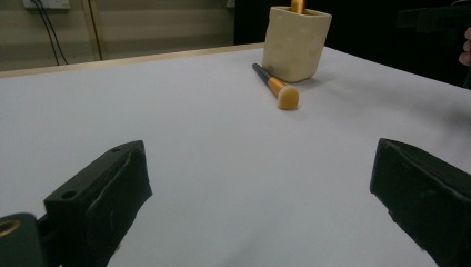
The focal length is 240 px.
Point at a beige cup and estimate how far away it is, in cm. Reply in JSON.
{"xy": [297, 30], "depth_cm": 36.5}
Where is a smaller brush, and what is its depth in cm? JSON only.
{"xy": [284, 91], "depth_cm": 32.8}
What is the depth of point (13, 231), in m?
0.053
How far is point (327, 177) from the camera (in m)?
0.229
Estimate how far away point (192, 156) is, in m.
0.234
